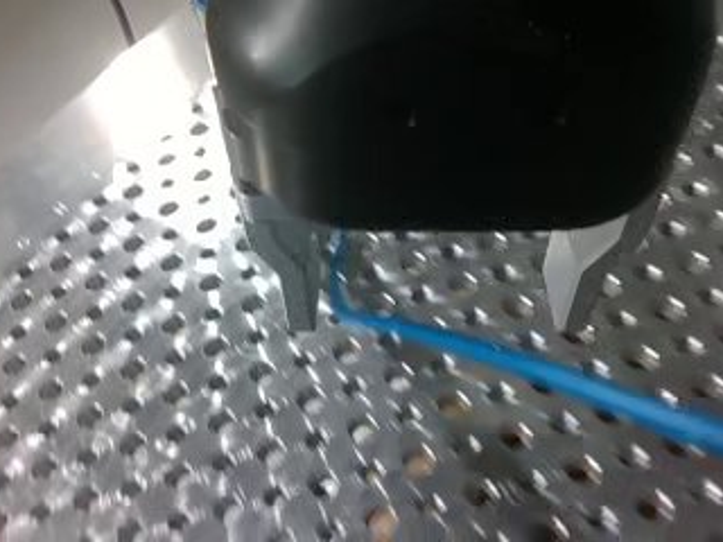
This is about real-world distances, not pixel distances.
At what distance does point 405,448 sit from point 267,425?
4.4 centimetres

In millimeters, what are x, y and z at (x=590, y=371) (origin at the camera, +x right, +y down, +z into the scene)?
(68, 30, 202)

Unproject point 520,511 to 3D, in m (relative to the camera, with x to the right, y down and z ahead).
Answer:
(0.043, 0.065, 0.182)

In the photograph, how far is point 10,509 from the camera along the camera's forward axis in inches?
8.27

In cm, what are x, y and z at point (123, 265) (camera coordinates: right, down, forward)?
(-8.9, -0.2, 25.9)

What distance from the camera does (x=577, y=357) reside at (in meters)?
0.204

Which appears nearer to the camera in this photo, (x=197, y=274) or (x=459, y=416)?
(x=459, y=416)

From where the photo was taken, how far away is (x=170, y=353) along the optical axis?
0.232 meters

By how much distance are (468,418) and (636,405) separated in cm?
4.7

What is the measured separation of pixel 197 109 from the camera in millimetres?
306

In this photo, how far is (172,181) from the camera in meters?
0.281

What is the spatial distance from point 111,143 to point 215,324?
114mm

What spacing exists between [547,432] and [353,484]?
5.8cm

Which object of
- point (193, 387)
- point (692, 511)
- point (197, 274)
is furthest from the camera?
point (197, 274)

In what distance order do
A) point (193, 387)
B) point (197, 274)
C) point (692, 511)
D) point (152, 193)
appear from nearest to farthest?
point (692, 511) → point (193, 387) → point (197, 274) → point (152, 193)

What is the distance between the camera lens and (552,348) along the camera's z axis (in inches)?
8.17

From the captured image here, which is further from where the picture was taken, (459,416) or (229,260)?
(229,260)

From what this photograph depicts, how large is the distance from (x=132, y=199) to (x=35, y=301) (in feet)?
0.176

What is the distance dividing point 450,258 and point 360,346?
0.044m

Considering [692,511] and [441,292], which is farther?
[441,292]

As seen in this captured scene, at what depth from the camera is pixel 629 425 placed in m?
0.190

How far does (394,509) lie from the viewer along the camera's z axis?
0.189 m

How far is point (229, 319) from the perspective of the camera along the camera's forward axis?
0.236m
